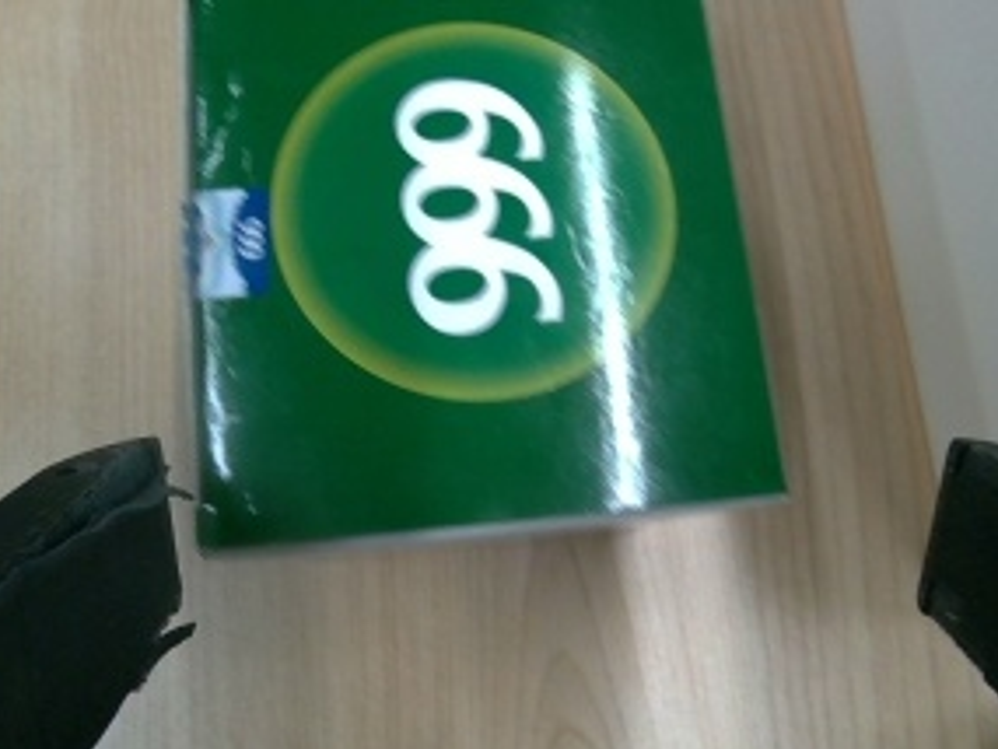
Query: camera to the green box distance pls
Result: Roughly 100 mm.
